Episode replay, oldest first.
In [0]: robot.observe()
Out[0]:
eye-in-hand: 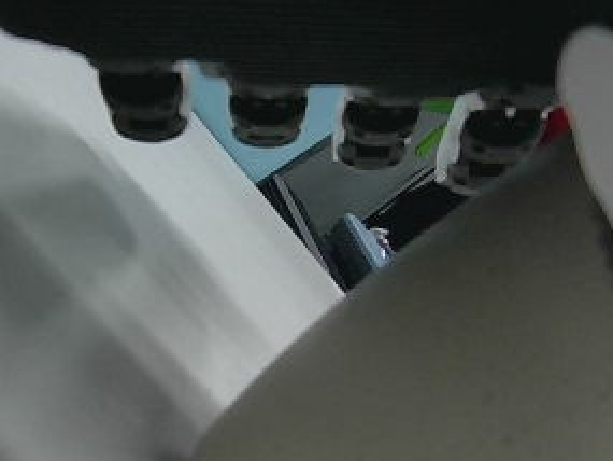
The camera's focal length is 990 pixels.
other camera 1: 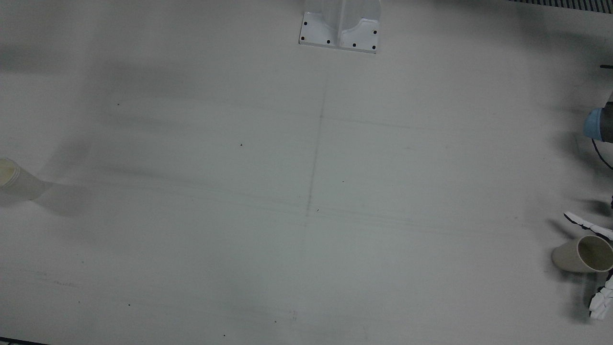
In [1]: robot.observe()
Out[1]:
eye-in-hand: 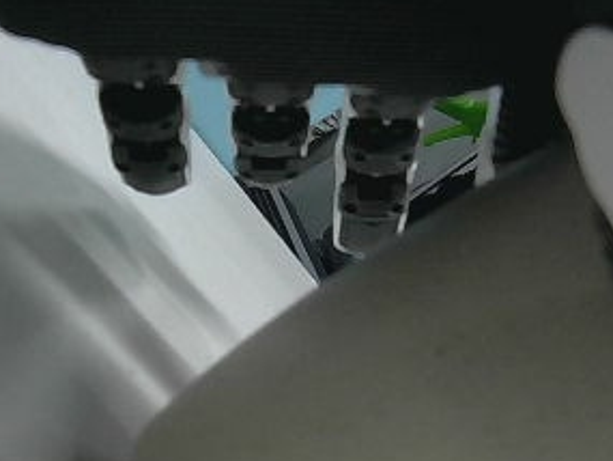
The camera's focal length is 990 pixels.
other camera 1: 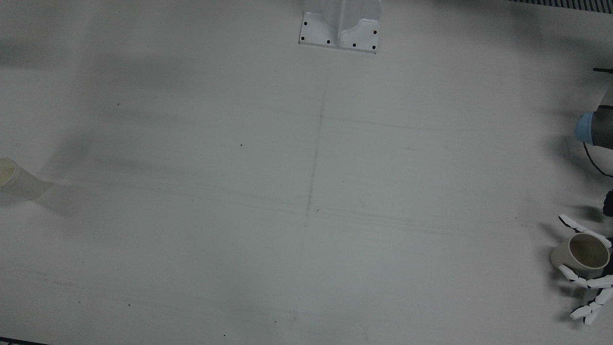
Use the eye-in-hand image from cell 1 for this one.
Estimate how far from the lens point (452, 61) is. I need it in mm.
In camera coordinates, point (452, 61) has a depth of 94 mm.
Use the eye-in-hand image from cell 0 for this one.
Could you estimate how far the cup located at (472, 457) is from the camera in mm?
The scene depth at the cup located at (472, 457) is 127 mm.
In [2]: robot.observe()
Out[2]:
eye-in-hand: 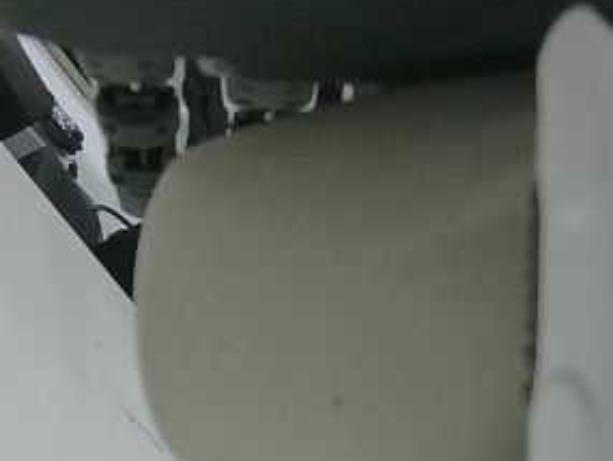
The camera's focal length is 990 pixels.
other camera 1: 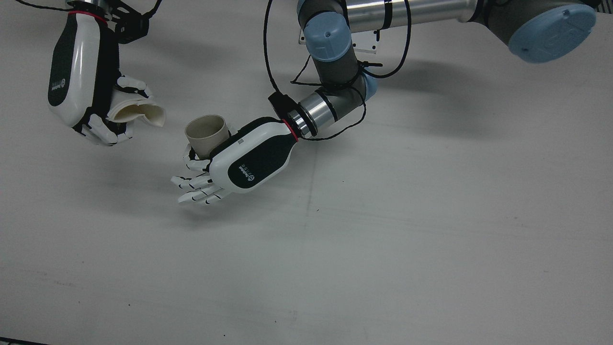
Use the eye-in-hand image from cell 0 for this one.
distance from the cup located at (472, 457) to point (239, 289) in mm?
The 3D distance between the cup located at (472, 457) and point (239, 289) comes to 200 mm.
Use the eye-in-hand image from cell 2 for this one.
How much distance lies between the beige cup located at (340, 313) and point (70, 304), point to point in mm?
The estimated distance from point (70, 304) to the beige cup located at (340, 313) is 500 mm.
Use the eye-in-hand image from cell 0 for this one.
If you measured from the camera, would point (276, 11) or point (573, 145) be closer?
Weighing point (276, 11) against point (573, 145) for camera distance, the nearer is point (276, 11).
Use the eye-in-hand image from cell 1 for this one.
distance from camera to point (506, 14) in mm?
In camera coordinates, point (506, 14) has a depth of 90 mm.
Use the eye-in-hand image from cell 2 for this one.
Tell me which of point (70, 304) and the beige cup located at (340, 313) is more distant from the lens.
In terms of distance to the camera, between point (70, 304) and the beige cup located at (340, 313) the larger belongs to point (70, 304).
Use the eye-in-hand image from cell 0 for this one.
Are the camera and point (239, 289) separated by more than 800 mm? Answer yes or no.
no
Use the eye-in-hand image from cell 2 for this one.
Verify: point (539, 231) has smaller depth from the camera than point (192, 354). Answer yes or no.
yes
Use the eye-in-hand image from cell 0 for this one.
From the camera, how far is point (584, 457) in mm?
Point (584, 457) appears at a camera distance of 121 mm.
